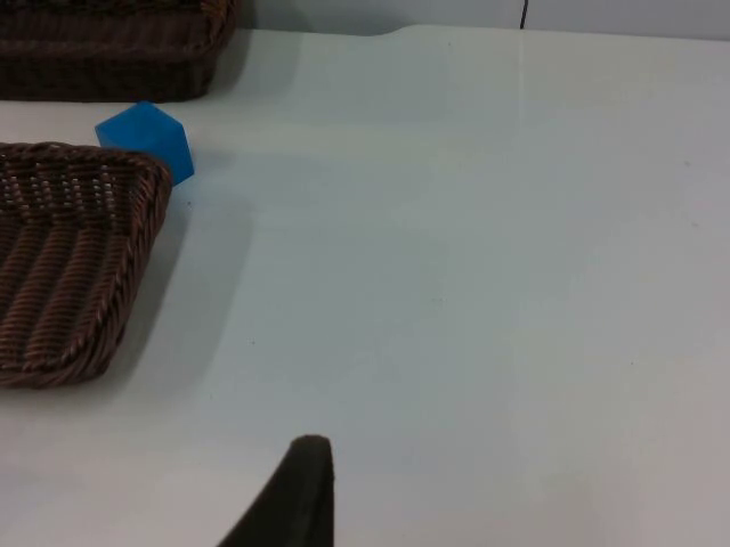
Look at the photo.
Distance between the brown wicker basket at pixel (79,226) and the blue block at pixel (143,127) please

9.2cm.

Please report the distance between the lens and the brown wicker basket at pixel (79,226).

52.4cm.

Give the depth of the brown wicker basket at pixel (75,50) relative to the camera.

58.2cm.

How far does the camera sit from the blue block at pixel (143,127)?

54.5cm.

